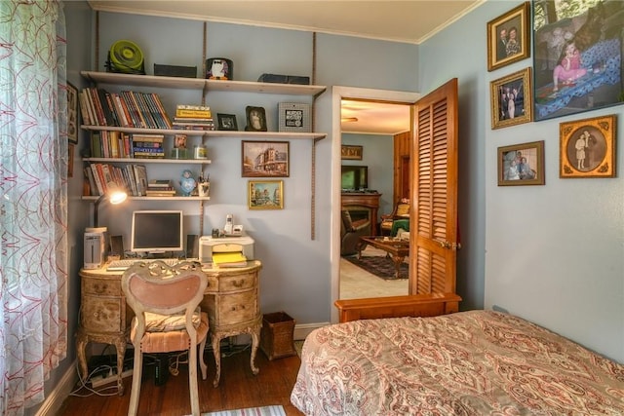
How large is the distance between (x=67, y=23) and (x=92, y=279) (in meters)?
1.56

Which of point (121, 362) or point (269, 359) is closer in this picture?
point (121, 362)

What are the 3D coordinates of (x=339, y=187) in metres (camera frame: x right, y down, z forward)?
(0.24, -0.18, 3.26)

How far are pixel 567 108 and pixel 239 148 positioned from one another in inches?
85.2

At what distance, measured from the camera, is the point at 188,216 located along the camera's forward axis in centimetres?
293

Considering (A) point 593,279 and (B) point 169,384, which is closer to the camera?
(A) point 593,279

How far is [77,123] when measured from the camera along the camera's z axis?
2.48 metres

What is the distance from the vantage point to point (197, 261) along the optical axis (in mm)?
2609

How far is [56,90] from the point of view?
6.06ft

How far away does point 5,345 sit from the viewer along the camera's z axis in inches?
55.4

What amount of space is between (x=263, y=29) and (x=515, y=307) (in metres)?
2.70

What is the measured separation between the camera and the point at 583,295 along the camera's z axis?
1.88 meters

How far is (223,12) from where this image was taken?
281cm

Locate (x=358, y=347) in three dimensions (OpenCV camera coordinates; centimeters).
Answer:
(21, 63, 171)

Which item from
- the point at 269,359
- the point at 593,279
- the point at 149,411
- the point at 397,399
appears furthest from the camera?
the point at 269,359

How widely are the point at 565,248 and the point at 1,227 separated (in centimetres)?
254

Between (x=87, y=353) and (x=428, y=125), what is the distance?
3025mm

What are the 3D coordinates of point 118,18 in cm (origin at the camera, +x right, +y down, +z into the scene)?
(-141, -139, 278)

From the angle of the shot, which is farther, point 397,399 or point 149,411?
point 149,411

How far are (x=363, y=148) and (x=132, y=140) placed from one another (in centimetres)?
658

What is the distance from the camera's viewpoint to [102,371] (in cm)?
262

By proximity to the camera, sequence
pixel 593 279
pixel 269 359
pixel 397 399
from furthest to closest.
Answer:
pixel 269 359, pixel 593 279, pixel 397 399

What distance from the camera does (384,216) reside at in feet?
27.7
